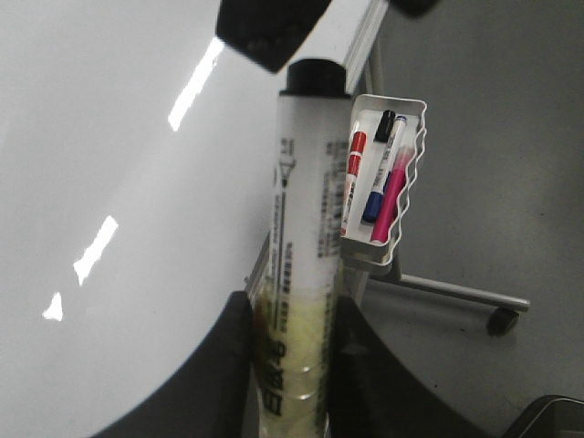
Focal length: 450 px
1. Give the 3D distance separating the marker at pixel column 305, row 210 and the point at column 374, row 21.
13.8 in.
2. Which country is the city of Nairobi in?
Nairobi is in Kenya.
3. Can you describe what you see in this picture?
I see a marker close up between dark gripper fingers, with a shiny white board on the left, a small tray of coloured pens behind it and a grey floor on the right.
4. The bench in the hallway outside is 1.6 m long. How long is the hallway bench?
1.6 m
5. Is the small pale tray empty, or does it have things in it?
It has things in it
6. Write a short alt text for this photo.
A dark gripper holds a white-barrelled marker in front of a whiteboard, with more markers in a small tray behind it.
